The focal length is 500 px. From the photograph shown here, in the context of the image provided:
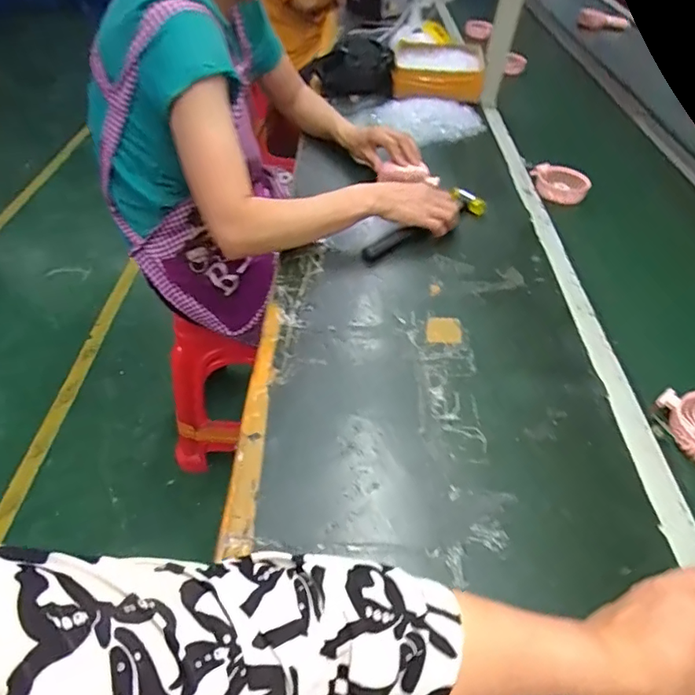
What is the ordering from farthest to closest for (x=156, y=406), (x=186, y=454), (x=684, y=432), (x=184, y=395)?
1. (x=156, y=406)
2. (x=186, y=454)
3. (x=184, y=395)
4. (x=684, y=432)

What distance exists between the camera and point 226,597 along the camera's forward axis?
9.49 inches

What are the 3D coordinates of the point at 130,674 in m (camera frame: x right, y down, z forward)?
(-0.082, 0.123, 0.190)

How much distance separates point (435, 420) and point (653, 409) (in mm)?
250

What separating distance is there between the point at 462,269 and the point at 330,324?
0.204 meters

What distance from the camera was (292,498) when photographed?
478 millimetres

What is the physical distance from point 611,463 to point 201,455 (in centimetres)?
93.3

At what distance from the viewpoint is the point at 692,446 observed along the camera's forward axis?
1.763ft

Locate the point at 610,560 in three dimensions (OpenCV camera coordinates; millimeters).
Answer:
(230, 186, 438)

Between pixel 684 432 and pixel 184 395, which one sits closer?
pixel 684 432

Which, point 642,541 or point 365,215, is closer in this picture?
point 642,541

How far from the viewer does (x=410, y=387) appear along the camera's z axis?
0.564m

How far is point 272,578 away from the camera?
266 millimetres

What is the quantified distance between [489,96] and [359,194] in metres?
0.556

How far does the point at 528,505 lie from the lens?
476 mm

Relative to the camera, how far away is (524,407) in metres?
0.551

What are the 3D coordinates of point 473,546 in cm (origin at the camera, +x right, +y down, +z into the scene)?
(11.3, 17.8, 44.8)

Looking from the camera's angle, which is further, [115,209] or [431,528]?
[115,209]

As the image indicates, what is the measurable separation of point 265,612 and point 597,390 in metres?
0.453

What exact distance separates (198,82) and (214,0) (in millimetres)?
154

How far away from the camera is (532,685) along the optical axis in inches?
12.91

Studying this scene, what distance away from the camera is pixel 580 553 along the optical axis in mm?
446

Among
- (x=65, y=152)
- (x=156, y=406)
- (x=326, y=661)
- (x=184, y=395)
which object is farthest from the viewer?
(x=65, y=152)
